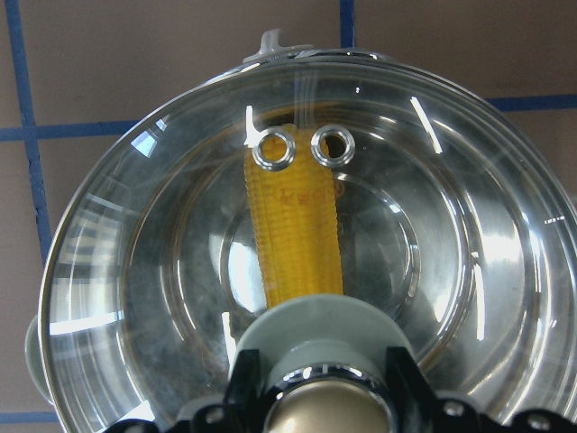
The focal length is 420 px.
[request] Say the depth of the spot at (239, 59).
[reply] 11.9 in
[request] I'd like the distance from the camera to the spot at (501, 207).
[reply] 7.6 in
[request] closer to camera: the spot at (346, 391) or the spot at (89, 312)?
[reply] The spot at (346, 391)
[request] Roughly how far is the spot at (237, 357) from the spot at (324, 157) in the actual scene?
[reply] 4.1 in
[request] depth of the spot at (324, 157)
[reply] 8.1 in
[request] What is the distance between the camera and the spot at (237, 357)?
[reply] 5.8 in
